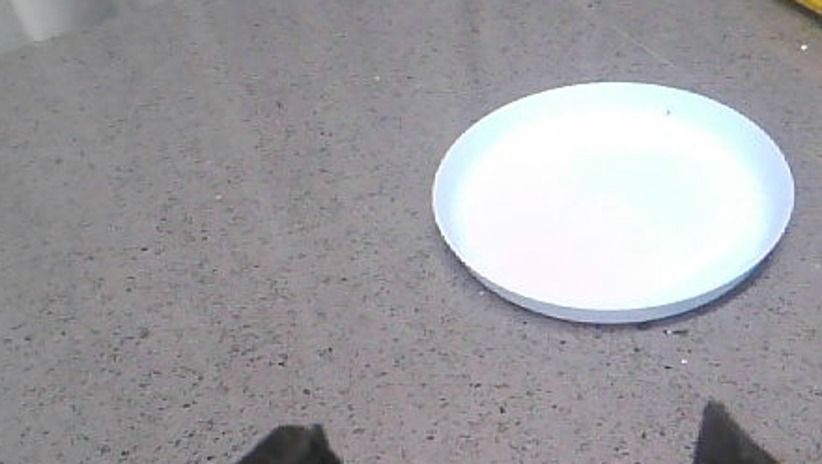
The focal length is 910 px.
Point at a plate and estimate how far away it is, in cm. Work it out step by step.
Location: (600, 203)
Edges: (434, 203), (793, 203)
Size in the image = 793 - 434 = 359 px
Actual size ≈ 17.9 cm
Depth = focal length · actual size / size in the image = 910 · 17.9 / 359 = 45.4 cm
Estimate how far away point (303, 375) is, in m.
0.42
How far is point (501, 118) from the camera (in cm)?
52.2
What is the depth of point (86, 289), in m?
0.47
